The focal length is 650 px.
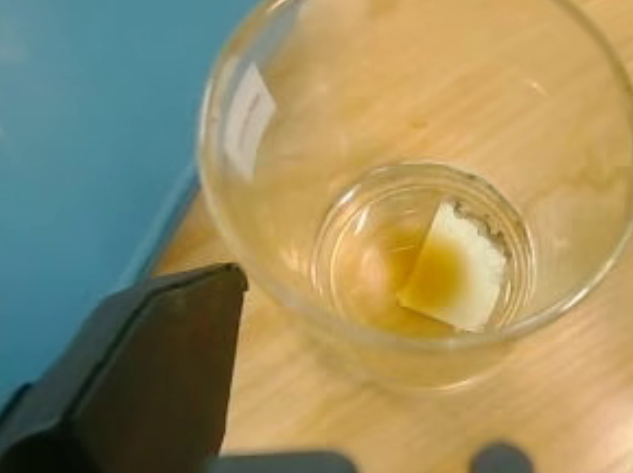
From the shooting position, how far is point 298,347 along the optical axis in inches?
7.19

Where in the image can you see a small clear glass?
(426,165)

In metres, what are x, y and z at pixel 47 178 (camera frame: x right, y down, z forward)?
(-0.071, -0.015, 0.203)

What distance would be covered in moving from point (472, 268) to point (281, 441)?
7.0 centimetres

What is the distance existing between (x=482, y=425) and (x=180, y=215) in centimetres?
10.0

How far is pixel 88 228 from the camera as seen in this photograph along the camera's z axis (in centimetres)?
19.6

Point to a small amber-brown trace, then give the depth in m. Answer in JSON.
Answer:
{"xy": [456, 270], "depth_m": 0.182}

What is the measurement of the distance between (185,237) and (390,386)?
7.1cm

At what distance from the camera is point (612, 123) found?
11.3 centimetres

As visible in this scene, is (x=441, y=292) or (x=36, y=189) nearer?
(x=441, y=292)

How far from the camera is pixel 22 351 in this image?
7.32 inches

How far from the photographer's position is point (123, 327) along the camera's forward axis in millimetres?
92

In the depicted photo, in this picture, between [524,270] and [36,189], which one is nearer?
[524,270]

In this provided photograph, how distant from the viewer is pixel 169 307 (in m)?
0.100

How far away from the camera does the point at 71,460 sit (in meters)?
0.079

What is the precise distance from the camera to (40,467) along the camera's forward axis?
0.078 metres

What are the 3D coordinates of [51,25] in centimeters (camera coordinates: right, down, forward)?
(-7.3, -6.0, 22.0)

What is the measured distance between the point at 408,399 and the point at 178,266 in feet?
0.241
